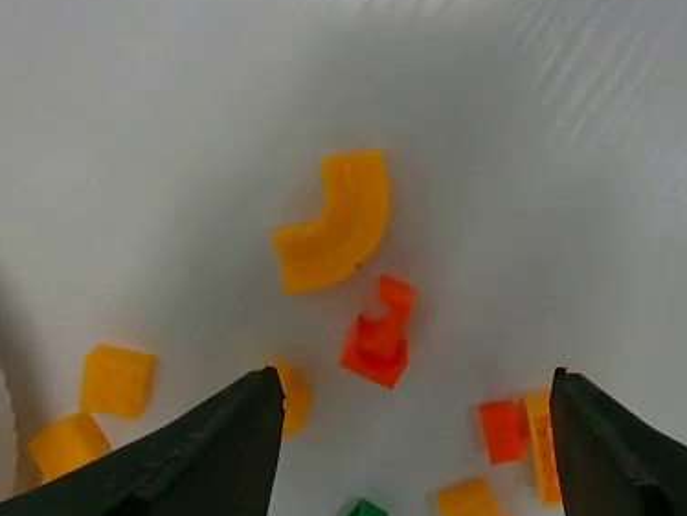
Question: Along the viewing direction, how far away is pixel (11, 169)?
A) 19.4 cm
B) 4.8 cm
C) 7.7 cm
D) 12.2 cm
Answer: A

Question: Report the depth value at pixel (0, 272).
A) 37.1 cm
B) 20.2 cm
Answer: B

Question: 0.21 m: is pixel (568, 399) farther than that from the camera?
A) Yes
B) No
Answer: B

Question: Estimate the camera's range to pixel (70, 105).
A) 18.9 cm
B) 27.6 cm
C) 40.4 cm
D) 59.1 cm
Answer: A

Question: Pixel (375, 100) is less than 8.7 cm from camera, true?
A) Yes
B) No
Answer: B

